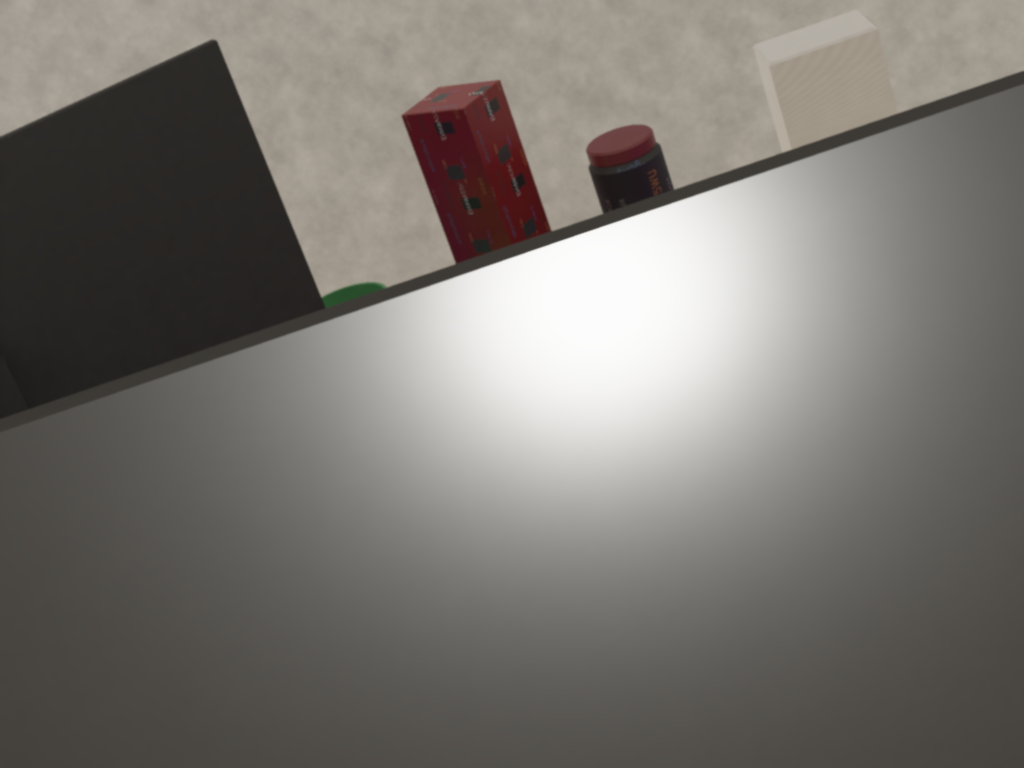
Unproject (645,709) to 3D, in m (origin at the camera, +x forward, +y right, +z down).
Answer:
(1.170, 0.084, 0.206)

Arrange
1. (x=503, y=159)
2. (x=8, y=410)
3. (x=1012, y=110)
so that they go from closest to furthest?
(x=1012, y=110), (x=8, y=410), (x=503, y=159)

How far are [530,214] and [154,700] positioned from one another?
0.772 meters

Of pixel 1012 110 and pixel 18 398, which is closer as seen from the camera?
pixel 1012 110

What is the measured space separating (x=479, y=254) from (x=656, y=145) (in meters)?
0.199

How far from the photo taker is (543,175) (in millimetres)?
4056

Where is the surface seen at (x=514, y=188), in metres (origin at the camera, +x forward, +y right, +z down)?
(1.758, 0.002, -0.185)

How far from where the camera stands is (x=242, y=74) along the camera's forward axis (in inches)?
158.68

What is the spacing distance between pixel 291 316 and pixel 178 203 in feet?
0.417

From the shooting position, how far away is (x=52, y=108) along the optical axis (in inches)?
162.39

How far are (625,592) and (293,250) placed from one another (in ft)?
1.386

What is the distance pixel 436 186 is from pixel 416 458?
0.721 meters

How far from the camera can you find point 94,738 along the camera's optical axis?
114.4 centimetres

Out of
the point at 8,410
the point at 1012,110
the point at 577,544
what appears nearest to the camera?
the point at 1012,110

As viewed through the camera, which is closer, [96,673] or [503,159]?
[96,673]

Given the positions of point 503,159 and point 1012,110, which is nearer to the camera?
point 1012,110

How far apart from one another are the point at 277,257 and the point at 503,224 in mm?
393

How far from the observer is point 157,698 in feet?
3.726

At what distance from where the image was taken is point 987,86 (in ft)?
3.390

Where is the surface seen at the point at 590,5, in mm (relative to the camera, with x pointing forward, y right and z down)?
(3862, 164, -789)

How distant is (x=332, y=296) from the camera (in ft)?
5.781

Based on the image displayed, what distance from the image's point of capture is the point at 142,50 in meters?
4.032

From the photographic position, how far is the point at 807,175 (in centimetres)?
103.1
